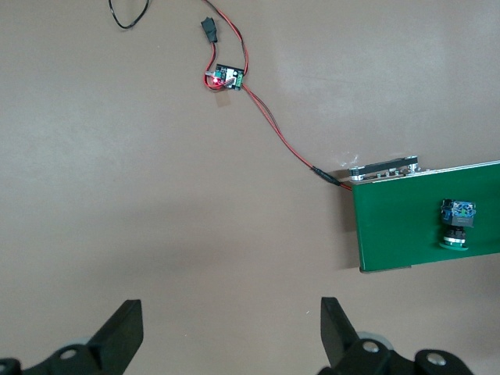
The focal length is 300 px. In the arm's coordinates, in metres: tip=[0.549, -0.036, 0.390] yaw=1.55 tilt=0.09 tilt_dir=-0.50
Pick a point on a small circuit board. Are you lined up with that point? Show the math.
Small circuit board: pixel (230, 74)
Going straight down, the gripper lands at: (256, 187)
Offset right in the image ≈ -0.041 m
Offset up in the image ≈ 0.198 m
Image right, in the arm's axes = (cos(yaw), sin(yaw)) = (cos(1.55), sin(1.55)) = (0.021, 1.000)
Image up, in the arm's axes = (-sin(yaw), cos(yaw)) = (-1.000, 0.021)
Move = offset right * image right + offset up * image up = -0.041 * (0.021, 1.000) + 0.198 * (-1.000, 0.021) = (-0.199, -0.037) m
New position = tip + move = (0.549, -0.036) + (-0.199, -0.037) = (0.350, -0.073) m
Length of the move = sqrt((-0.199)^2 + (-0.037)^2) = 0.202 m
Lined up (within 0.02 m)? 0.202 >= 0.02, so no
